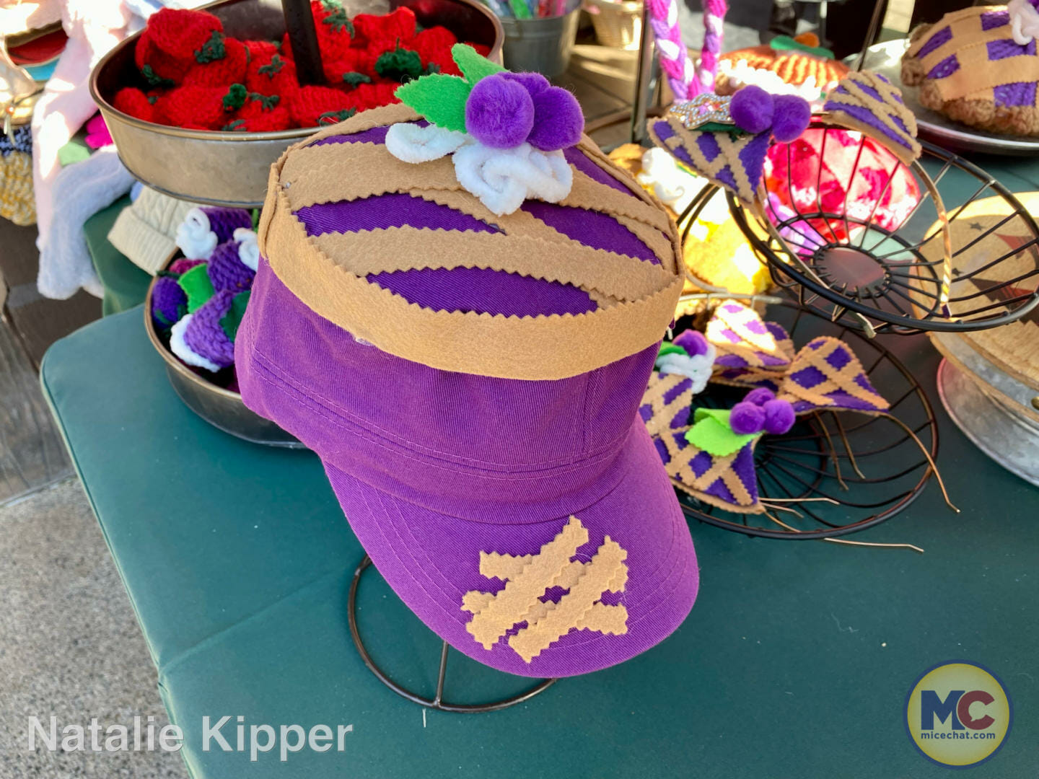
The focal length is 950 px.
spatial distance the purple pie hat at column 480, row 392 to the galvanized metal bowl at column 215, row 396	9.8 in
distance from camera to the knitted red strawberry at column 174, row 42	18.8 in
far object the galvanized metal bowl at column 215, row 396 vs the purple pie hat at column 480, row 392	the galvanized metal bowl
